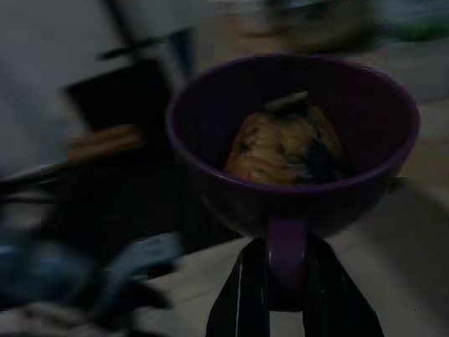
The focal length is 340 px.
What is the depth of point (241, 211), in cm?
10.9
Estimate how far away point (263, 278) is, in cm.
7.8
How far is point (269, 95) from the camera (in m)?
0.168
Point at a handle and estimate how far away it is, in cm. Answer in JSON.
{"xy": [286, 238], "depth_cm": 9.2}
